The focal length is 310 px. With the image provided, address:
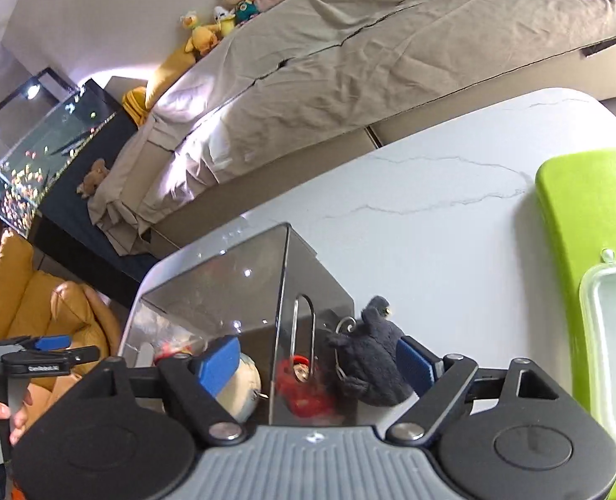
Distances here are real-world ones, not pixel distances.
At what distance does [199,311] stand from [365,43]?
0.951m

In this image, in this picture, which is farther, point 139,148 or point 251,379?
point 139,148

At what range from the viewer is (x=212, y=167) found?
1060mm

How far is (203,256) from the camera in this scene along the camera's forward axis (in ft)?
2.288

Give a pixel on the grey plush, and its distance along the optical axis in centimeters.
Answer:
(370, 354), 25.2 centimeters

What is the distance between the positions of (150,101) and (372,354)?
1.898m

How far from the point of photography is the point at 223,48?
1.267 metres

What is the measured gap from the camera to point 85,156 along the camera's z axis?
137.6 centimetres

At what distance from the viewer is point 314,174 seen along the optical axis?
1.068 meters

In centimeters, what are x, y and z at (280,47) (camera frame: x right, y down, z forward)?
(-13.3, -95.6, 123.3)

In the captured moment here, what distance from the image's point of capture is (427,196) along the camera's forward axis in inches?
16.06

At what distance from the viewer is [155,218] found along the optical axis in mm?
1305

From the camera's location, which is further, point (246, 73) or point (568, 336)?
point (246, 73)

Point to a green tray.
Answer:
(587,208)

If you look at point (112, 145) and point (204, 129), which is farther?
point (112, 145)

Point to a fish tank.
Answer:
[53,154]

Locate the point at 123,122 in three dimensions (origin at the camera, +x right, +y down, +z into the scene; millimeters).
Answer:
(-1204, -854, 1643)

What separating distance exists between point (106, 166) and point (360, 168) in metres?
1.604

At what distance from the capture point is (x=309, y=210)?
21.70 inches

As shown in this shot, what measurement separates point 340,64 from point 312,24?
0.512 meters
